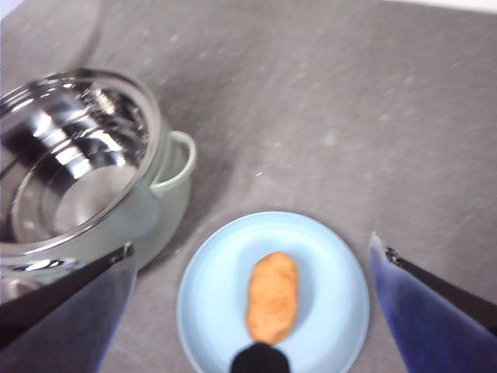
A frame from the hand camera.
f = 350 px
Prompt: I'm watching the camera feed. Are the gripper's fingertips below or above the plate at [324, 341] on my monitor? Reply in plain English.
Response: The gripper's fingertips appear above the plate at [324, 341] in the picture.

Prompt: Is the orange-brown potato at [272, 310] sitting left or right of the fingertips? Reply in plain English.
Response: Right, that's it.

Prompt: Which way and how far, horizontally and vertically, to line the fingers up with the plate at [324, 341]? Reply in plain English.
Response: Move the gripper 0.073 meters to the right and 0.207 meters down.

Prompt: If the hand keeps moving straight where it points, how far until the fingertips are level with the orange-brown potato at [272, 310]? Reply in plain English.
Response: The orange-brown potato at [272, 310] is 0.150 meters ahead.

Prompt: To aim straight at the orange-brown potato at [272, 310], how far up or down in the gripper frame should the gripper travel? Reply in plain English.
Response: Should be 0.157 meters down.

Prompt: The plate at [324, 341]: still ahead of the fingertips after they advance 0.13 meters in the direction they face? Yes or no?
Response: yes

